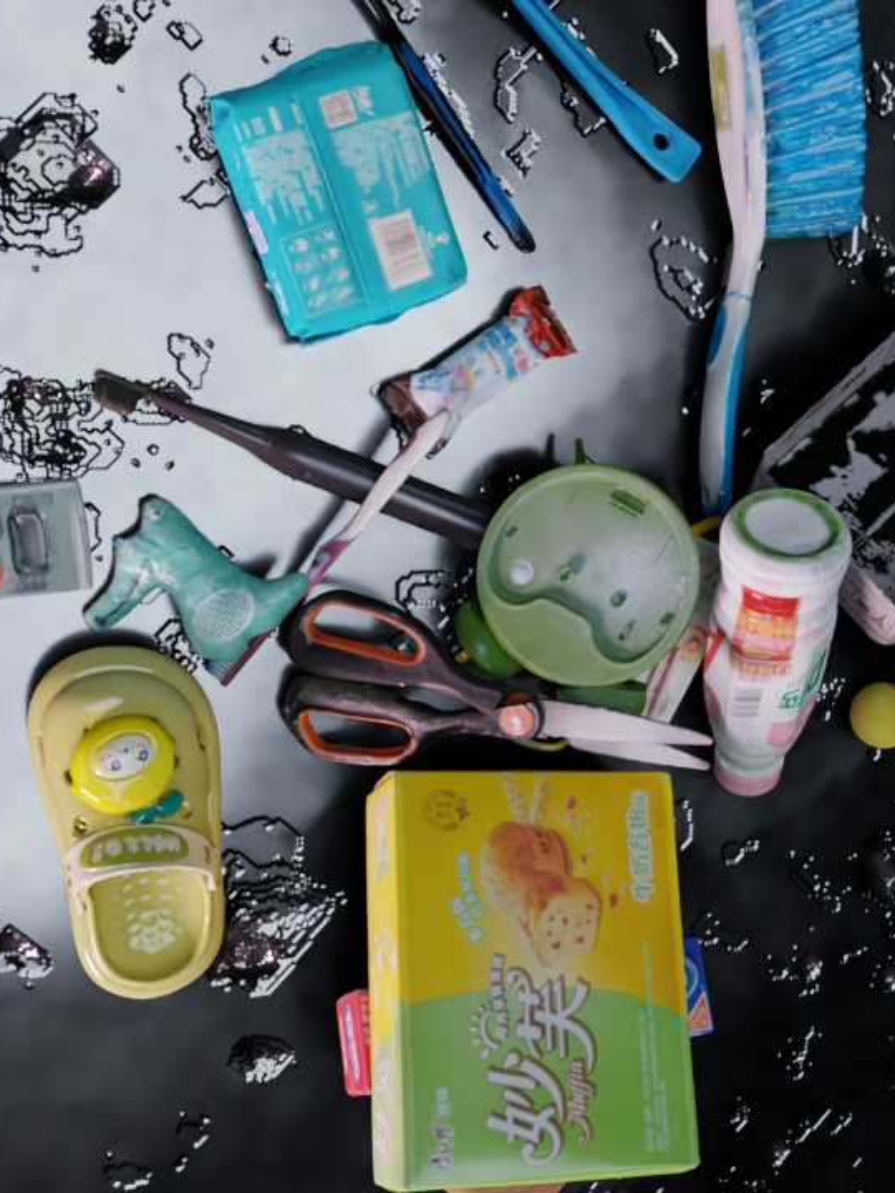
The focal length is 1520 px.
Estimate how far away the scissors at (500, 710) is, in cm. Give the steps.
Edge pixels: (302, 604), (703, 769)
Physical size across the line of sight ≈ 22.2 cm
Apparent size = √((703 − 302)² + (769 − 604)²) = 434 px
Depth = focal length × physical size ÷ apparent size = 1520 × 22.2 ÷ 434 = 77.8 cm
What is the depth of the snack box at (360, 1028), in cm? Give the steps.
Edge pixels: (340, 1047), (707, 988)
Physical size across the line of sight ≈ 21.0 cm
Apparent size = √((707 − 340)² + (1047 − 988)²) = 372 px
Depth = focal length × physical size ÷ apparent size = 1520 × 21.0 ÷ 372 = 85.8 cm
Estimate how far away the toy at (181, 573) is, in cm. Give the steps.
Edge pixels: (113, 540), (275, 629)
Physical size across the line of sight ≈ 9.3 cm
Apparent size = √((275 − 113)² + (629 − 540)²) = 185 px
Depth = focal length × physical size ÷ apparent size = 1520 × 9.3 ÷ 185 = 76.4 cm
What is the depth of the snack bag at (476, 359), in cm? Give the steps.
Edge pixels: (396, 424), (555, 313)
Physical size across the line of sight ≈ 10.2 cm
Apparent size = √((555 − 396)² + (424 − 313)²) = 194 px
Depth = focal length × physical size ÷ apparent size = 1520 × 10.2 ÷ 194 = 79.9 cm
